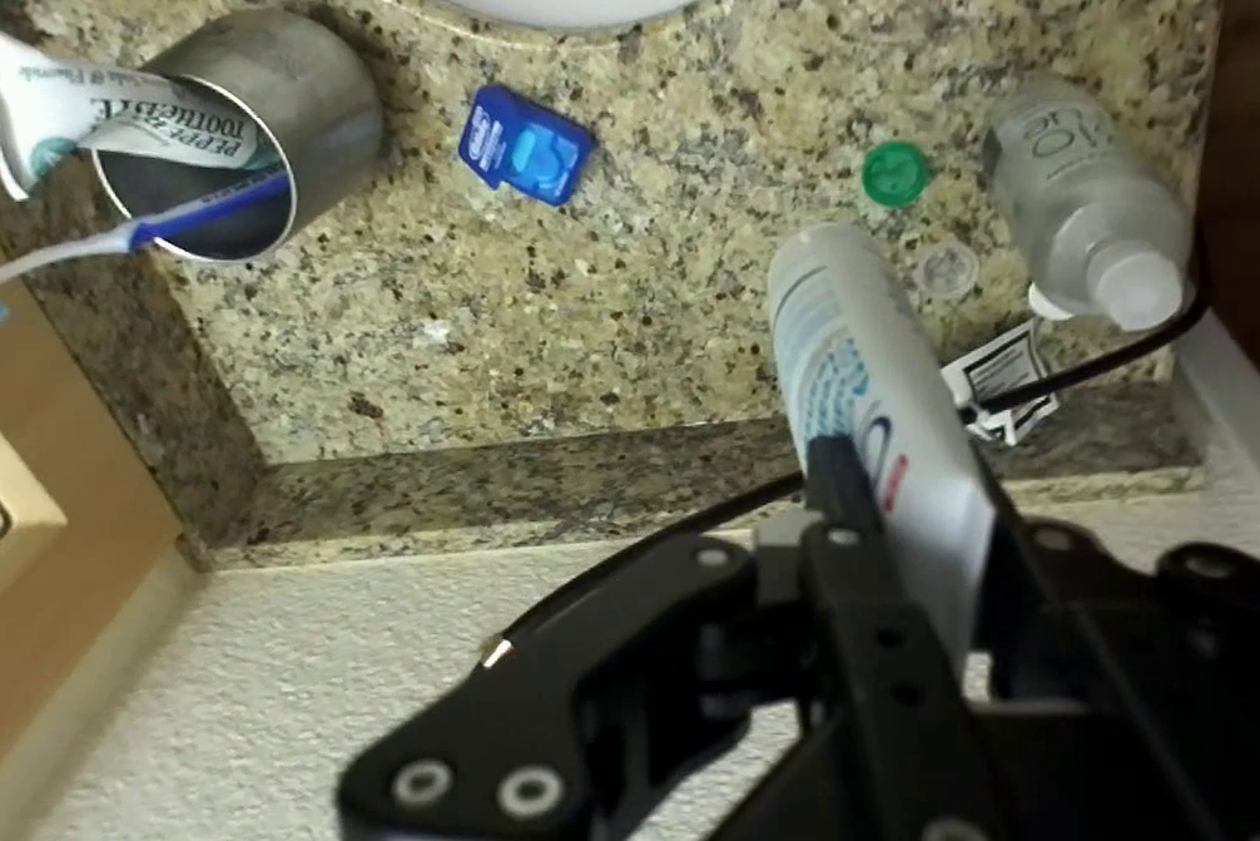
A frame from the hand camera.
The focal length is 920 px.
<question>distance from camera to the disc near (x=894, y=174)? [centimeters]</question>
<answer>About 45.0 cm</answer>
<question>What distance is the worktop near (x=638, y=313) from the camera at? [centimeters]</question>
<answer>About 51.6 cm</answer>
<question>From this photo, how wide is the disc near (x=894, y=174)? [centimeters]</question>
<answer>About 3.3 cm</answer>
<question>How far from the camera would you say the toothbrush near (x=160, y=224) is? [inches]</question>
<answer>About 14.8 in</answer>
